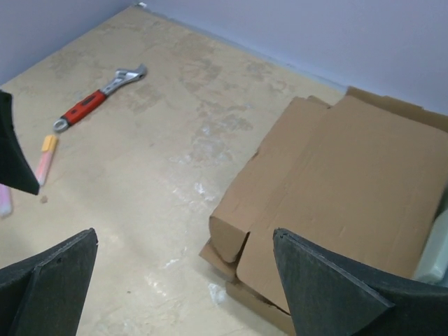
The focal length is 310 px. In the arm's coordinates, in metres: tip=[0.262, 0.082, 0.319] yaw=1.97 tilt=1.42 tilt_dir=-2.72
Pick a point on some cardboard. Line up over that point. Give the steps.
Cardboard: at (341, 181)
Where the gripper would land: (218, 323)
Gap right in the picture ≈ 0.181 m
Gap up in the picture ≈ 0.162 m
Picture right, in the arm's axes = (cos(yaw), sin(yaw)) = (cos(1.97), sin(1.97)) = (-0.389, 0.921)
Picture up, in the arm's axes = (-sin(yaw), cos(yaw)) = (-0.921, -0.389)
Move = gap right × picture right + gap up × picture up = 0.181 × (-0.389, 0.921) + 0.162 × (-0.921, -0.389) = (-0.220, 0.104) m
Target = tip + move = (0.262, 0.082) + (-0.220, 0.104) = (0.042, 0.186) m
Length of the move = √((-0.220)² + 0.104²) = 0.243 m
Lined up before the move (within 0.02 m)? 0.243 ≥ 0.02, so no
